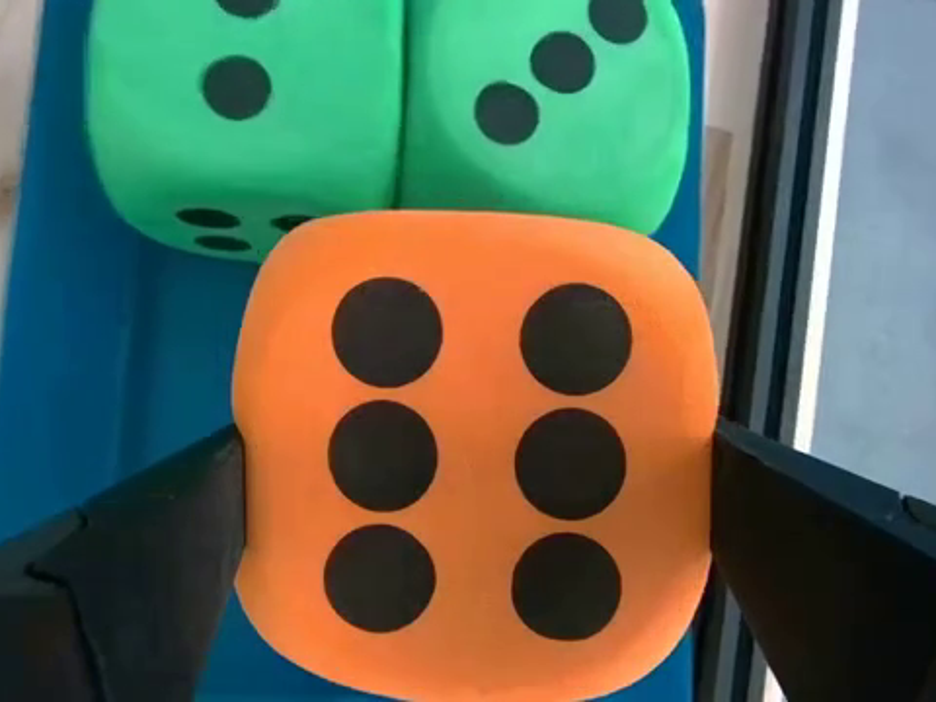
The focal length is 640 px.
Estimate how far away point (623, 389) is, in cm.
9.8
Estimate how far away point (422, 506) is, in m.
0.10
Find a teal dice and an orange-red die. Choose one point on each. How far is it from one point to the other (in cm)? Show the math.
Teal dice: pixel (287, 110), depth ≈ 15.7 cm
Orange-red die: pixel (474, 367), depth ≈ 9.8 cm
Offset across the image ≈ 7.5 cm
Depth offset = 15.7 − 9.8 = 5.9 cm
Straight-line distance = √(offset across the image² + depth offset²) = √(7.5² + 5.9²) = 9.5 cm
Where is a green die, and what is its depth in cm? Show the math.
Location: (244, 88)
Opposite edges: (88, 130), (400, 130)
Apparent size = 400 − 88 = 312 px
Physical size ≈ 7.8 cm
Depth = focal length × physical size / apparent size = 640 × 7.8 / 312 = 16.0 cm
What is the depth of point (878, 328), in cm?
122.7
